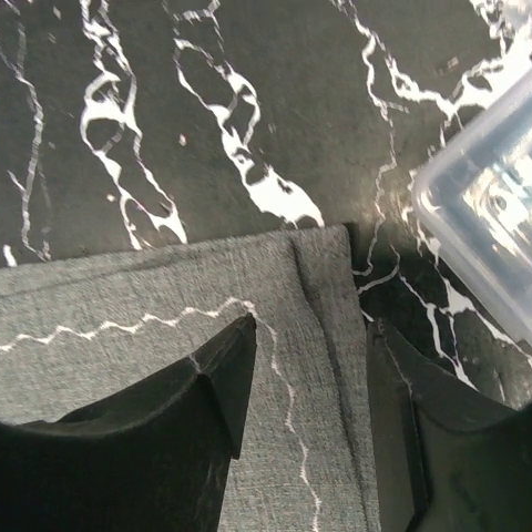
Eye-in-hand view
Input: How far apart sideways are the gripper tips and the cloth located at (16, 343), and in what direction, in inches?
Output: Best guess: 5.2 in left.
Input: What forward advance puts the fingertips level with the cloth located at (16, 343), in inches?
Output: 1.2 in ahead.
